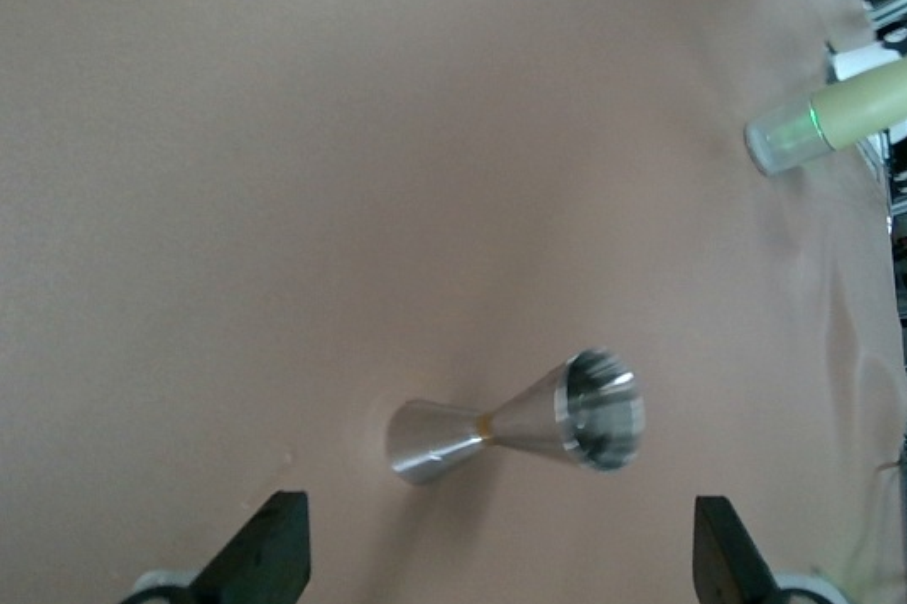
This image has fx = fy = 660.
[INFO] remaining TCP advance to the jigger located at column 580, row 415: 0.10 m.
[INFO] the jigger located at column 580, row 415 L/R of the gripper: Right.
